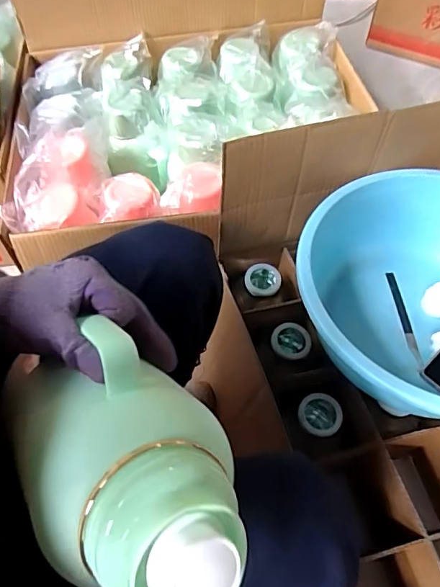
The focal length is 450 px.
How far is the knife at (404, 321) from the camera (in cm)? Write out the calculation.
Edges: (389, 272), (420, 369)
Physical size across the line of sight ≈ 15.4 cm
Size in pixels = √((420 − 389)² + (369 − 272)²) = 102 px
Distance = focal length × physical size ÷ size in pixels = 450 × 15.4 ÷ 102 = 67.9 cm
